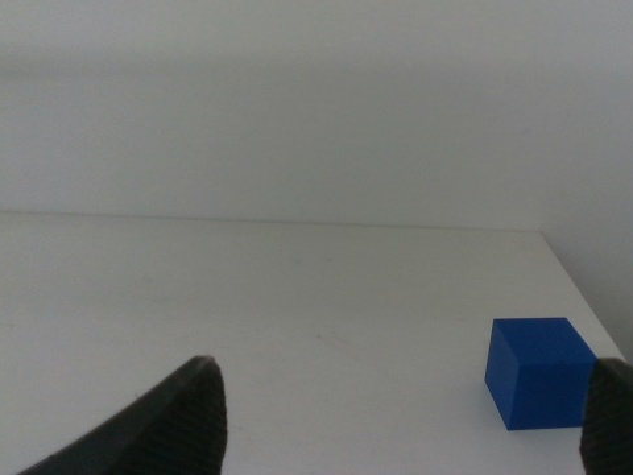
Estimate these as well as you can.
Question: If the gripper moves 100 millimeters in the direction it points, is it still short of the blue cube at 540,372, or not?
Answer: yes

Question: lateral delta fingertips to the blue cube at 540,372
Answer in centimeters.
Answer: 8.9 centimeters to the right

